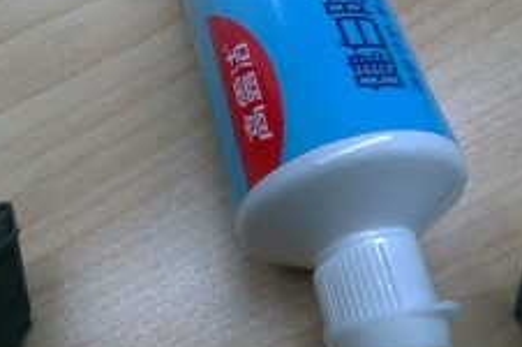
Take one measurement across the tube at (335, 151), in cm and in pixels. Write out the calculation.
Actual span ≈ 3.3 cm
Edges: (230, 176), (446, 125)
Span in the image = sqrt((446 - 230)^2 + (176 - 125)^2) = 222 px
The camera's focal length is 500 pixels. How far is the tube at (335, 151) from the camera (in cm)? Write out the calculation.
Distance = focal length * actual span / span in the image = 500 * 3.3 / 222 = 7.4 cm
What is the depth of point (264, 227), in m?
0.077
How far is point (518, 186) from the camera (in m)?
0.108
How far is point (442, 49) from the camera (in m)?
0.122
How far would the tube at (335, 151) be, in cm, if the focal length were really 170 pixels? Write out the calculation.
Distance = focal length * actual span / span in the image = 170 * 3.3 / 222 = 2.5 cm
